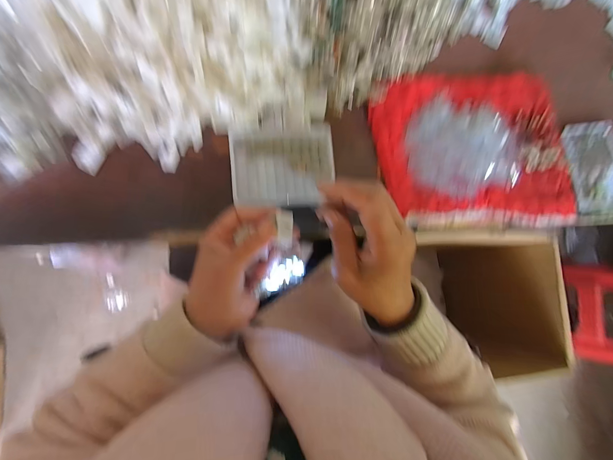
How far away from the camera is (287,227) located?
0.251 m

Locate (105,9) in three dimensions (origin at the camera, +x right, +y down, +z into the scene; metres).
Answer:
(-0.203, -0.223, 0.284)

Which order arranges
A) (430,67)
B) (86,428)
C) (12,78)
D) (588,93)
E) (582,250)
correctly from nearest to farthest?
(86,428) → (12,78) → (430,67) → (588,93) → (582,250)

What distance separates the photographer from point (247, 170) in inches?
13.75

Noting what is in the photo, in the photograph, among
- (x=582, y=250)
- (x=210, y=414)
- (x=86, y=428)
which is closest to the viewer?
(x=210, y=414)

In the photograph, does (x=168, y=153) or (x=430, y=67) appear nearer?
(x=168, y=153)

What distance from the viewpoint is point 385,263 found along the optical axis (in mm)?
212

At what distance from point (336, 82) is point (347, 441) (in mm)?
359

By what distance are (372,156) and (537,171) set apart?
0.849 feet

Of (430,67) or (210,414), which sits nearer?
(210,414)

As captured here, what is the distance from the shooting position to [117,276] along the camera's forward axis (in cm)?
97.4

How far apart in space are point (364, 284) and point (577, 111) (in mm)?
548

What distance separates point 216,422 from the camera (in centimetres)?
19.9

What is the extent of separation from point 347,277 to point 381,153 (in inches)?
9.10

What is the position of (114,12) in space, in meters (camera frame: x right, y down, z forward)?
(-0.194, -0.220, 0.284)

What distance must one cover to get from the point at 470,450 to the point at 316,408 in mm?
106

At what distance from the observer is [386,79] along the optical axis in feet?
1.289

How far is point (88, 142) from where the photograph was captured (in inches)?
12.98

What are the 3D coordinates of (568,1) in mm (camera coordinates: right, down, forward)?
(464, -405, 497)

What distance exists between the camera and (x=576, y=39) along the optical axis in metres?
0.502

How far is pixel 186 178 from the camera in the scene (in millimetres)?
357

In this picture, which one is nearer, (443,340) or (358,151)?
(443,340)

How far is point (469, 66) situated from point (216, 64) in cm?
38.2
